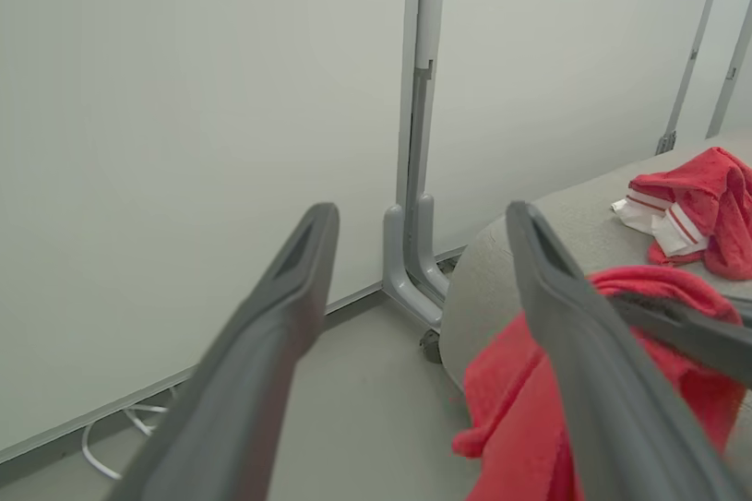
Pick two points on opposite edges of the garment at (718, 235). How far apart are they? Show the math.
True size: about 13.2 cm
Endpoints: (671, 170), (749, 278)
Apparent size = sqrt((749 - 671)^2 + (278 - 170)^2) = 133 px
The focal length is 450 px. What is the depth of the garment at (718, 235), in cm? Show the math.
Distance = focal length * true size / apparent size = 450 * 13.2 / 133 = 44.7 cm
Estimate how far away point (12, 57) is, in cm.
40.4
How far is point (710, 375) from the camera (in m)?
0.146
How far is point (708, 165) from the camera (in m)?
0.447
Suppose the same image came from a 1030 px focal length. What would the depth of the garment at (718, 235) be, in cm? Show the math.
Distance = focal length * true size / apparent size = 1030 * 13.2 / 133 = 102.2 cm
